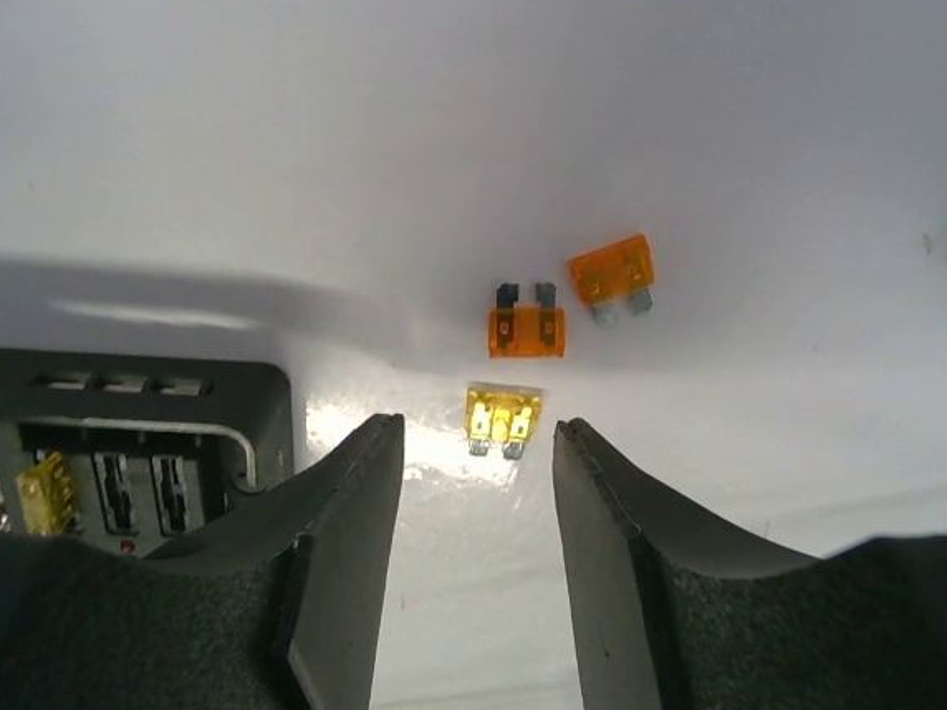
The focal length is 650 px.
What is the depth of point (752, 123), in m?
0.14
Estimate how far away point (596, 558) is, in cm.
9.5
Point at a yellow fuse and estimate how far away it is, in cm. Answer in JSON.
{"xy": [45, 487], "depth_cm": 14.0}
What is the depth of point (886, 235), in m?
0.15
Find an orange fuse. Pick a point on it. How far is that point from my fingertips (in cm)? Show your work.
Where the fingertips would meet: at (465, 430), depth ≈ 14.9 cm
Orange fuse: at (615, 272), depth ≈ 15.4 cm
Ahead = object depth − fingertip depth = 15.4 − 14.9 = 0.5 cm
Right of the fingertips ≈ 3.5 cm
Down from the fingertips ≈ -3.7 cm
Straight-line distance = √(ahead² + right² + down²) = √(0.5² + 3.5² + (-3.7)²) = 5.1 cm
